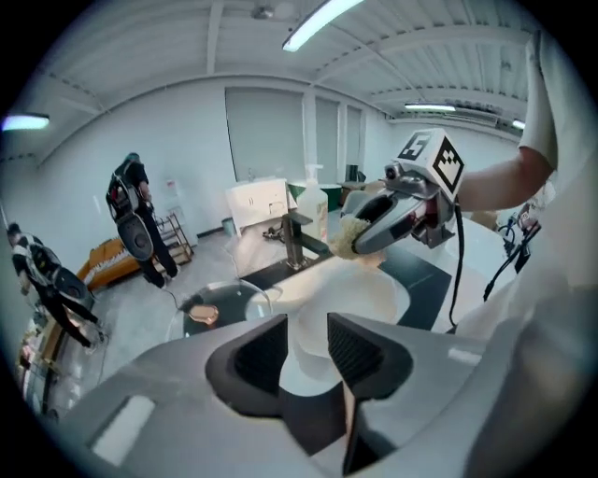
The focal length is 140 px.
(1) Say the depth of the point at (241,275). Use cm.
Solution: 153.3 cm
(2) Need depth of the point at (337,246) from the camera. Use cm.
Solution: 19.0 cm
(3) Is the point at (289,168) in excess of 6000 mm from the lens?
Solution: no
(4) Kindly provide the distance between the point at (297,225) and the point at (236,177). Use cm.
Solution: 253.1 cm
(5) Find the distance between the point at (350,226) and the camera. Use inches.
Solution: 7.3 in
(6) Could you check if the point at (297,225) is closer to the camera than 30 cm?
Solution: no
